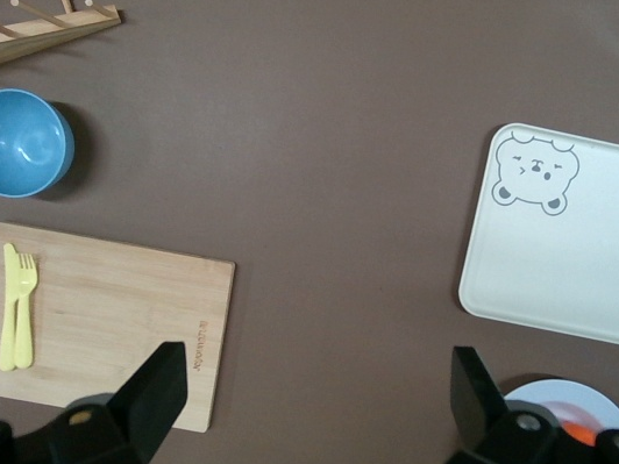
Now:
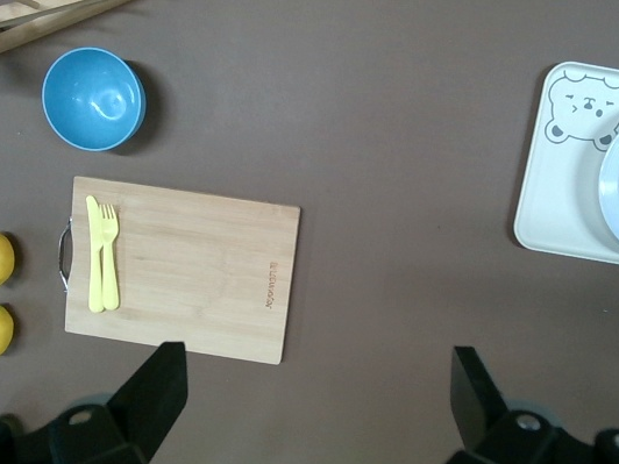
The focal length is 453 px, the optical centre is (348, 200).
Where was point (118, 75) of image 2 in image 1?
[45, 118]
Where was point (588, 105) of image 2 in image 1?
[536, 167]
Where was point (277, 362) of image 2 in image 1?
[203, 429]
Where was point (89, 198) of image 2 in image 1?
[7, 245]
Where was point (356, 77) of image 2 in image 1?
[298, 130]
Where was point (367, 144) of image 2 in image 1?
[307, 200]
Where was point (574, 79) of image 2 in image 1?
[521, 141]
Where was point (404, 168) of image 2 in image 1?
[345, 225]
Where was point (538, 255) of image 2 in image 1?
[483, 322]
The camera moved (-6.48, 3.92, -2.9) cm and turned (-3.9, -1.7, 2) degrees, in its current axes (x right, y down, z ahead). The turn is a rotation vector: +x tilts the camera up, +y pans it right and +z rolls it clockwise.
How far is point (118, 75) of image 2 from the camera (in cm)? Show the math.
In image 1: (45, 118)
Lens distortion: small
With the camera's turn undone = (45, 118) rotated by (3.9, 1.7, -2) degrees = (57, 98)
Shift in x = 57 − 118 = -61 px
Pixels from centre = 57 − 348 = -291 px
Depth = (focal length × move right − pixels from centre × move ahead) ÷ shift = (453 × (-6.48) − (-291) × (-2.9)) ÷ (-61) = (-2935.44 − 843.9) ÷ (-61) = -3779.34 ÷ (-61) = 62.0 cm
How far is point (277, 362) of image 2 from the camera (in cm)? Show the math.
In image 1: (203, 429)
Lens distortion: small
With the camera's turn undone = (203, 429) rotated by (3.9, 1.7, -2) degrees = (229, 394)
Shift in x = 229 − 277 = -48 px
Pixels from centre = 229 − 348 = -119 px
Depth = (focal length × move right − pixels from centre × move ahead) ÷ shift = (453 × (-6.48) − (-119) × (-2.9)) ÷ (-48) = (-2935.44 − 345.1) ÷ (-48) = -3280.54 ÷ (-48) = 68.3 cm
